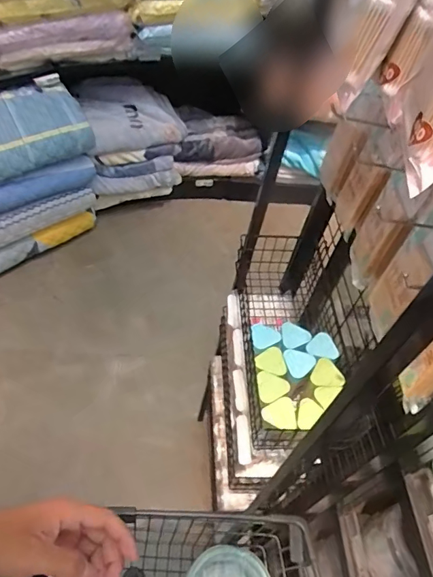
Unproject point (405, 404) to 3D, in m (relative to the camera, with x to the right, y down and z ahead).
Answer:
(0.209, 0.129, 0.488)

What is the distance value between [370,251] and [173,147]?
1559 mm

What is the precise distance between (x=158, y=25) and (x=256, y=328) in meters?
1.354

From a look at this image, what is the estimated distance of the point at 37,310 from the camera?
68.20 inches

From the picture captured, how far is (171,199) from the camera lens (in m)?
2.146

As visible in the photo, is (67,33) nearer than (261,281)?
No

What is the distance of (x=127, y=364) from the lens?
1.610 meters

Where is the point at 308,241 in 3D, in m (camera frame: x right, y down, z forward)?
(0.183, -0.094, 0.887)

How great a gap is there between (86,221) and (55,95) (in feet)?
1.686

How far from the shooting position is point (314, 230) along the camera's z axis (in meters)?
0.858

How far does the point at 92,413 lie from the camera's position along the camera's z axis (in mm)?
1496

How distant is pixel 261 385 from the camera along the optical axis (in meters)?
0.672

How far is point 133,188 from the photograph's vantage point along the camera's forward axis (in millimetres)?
1996

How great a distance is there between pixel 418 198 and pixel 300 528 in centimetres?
53.0

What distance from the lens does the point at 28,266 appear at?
5.920 feet

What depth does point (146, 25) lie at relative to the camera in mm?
1568

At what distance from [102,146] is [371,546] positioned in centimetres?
169.3

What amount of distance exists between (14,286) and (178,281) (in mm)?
693

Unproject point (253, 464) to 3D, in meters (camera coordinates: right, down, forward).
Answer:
(0.068, 0.325, 0.791)

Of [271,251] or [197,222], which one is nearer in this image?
[271,251]

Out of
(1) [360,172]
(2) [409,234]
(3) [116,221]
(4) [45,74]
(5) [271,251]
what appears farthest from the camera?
(3) [116,221]

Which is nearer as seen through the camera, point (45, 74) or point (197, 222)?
point (45, 74)

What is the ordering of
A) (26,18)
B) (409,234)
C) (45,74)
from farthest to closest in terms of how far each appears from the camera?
(45,74) > (26,18) > (409,234)
